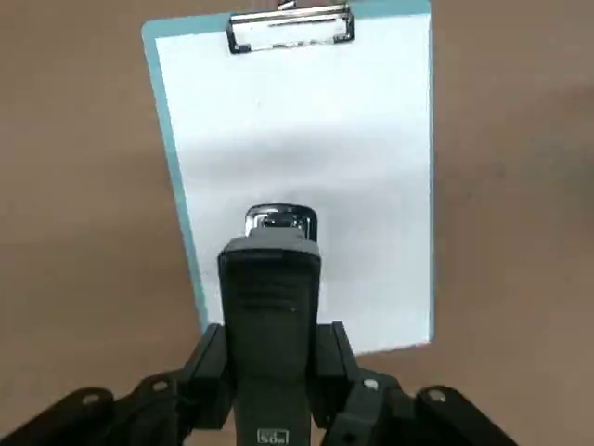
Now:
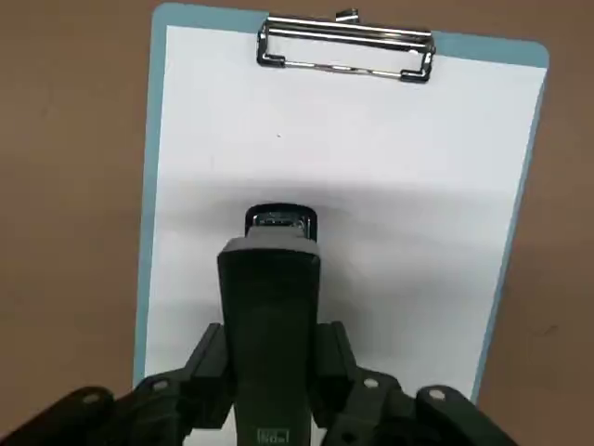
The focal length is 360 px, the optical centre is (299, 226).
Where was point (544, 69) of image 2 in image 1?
[428, 14]
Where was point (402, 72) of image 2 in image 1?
[334, 37]
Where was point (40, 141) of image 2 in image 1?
[79, 149]
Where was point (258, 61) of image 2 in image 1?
[231, 52]
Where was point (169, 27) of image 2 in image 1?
[157, 39]
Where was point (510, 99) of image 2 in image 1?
[410, 41]
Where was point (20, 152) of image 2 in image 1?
[66, 161]
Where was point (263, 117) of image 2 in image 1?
[244, 92]
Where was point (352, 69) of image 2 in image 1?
[299, 43]
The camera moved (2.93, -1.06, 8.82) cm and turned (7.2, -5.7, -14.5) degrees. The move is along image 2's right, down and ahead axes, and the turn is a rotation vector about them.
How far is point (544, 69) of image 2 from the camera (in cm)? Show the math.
In image 1: (428, 14)
Lens distortion: small
Without the rotation = (428, 14) rotated by (-7.2, 5.7, 14.5) degrees = (505, 104)
Disparity in x = 505 - 544 = -39 px
Pixels from centre = 505 - 299 = 206 px
Depth = (focal length * move right - pixels from centre * move ahead) / disparity = (360 * 2.93 - 206 * 8.82) / (-39) = (1054.8 - 1816.92) / (-39) = -762.12 / (-39) = 19.5 cm
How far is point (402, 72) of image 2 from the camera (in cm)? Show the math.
In image 1: (334, 37)
Lens distortion: small
Without the rotation = (334, 37) rotated by (-7.2, 5.7, 14.5) degrees = (407, 106)
Disparity in y = 106 - 72 = 34 px
Pixels from centre = 106 - 226 = -120 px
Depth = (focal length * move down - pixels from centre * move ahead) / disparity = (360 * (-1.06) - (-120) * 8.82) / 34 = (-381.6 - (-1058.4)) / 34 = 676.8 / 34 = 19.9 cm
